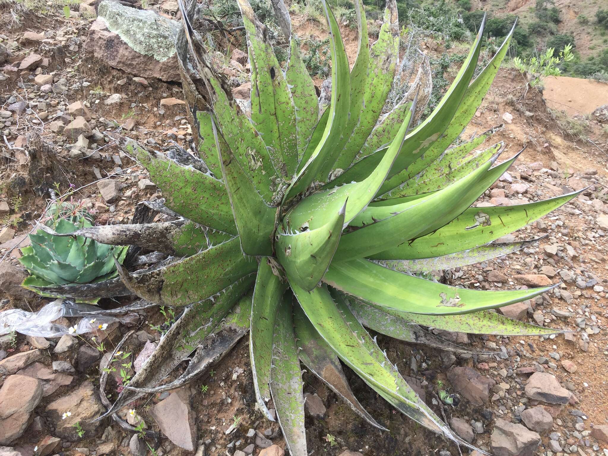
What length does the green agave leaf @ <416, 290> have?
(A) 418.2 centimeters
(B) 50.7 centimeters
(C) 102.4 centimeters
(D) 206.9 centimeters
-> (B)
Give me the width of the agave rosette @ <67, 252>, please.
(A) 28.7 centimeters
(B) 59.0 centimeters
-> (A)
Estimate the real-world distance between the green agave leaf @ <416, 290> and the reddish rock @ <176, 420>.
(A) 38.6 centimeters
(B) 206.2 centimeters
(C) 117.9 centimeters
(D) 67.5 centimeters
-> (D)
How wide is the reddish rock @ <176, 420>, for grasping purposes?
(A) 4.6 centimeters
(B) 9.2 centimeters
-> (B)
